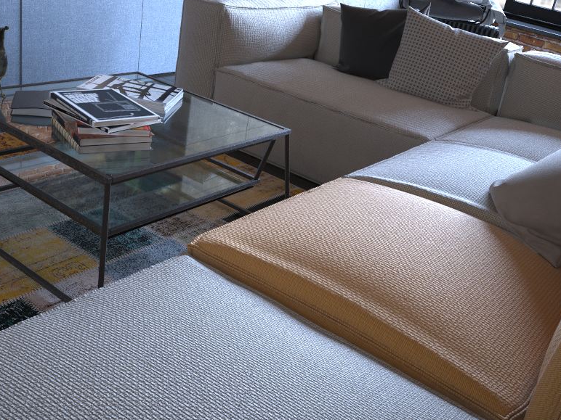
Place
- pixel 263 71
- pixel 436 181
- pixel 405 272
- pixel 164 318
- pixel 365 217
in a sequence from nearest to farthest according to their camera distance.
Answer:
pixel 164 318, pixel 405 272, pixel 365 217, pixel 436 181, pixel 263 71

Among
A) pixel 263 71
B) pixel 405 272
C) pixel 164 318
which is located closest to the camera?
pixel 164 318

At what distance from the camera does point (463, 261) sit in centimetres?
145

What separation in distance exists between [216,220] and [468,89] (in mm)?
1342

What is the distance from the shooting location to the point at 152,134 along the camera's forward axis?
1.76 metres

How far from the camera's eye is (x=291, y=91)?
9.19 feet

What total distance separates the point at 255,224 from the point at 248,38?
1.71 metres

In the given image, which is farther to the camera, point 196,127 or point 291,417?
point 196,127

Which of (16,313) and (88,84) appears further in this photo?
(88,84)

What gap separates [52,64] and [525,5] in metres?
4.15

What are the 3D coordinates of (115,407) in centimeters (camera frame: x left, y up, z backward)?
(23, -27, -90)

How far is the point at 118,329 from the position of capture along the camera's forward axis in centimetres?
109

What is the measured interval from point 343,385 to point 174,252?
114 centimetres

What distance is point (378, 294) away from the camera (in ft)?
4.25

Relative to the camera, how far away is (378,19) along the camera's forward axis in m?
3.06

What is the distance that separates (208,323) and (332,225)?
0.49 m

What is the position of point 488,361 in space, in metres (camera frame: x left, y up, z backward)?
(-0.38, -0.27, -1.18)

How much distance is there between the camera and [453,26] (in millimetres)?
5635

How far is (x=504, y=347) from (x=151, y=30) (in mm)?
3216

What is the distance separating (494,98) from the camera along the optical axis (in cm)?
304

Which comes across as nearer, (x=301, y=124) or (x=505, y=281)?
(x=505, y=281)

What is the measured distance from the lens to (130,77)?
2.41 metres

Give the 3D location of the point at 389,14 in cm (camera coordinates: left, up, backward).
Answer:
(-52, 94, -306)
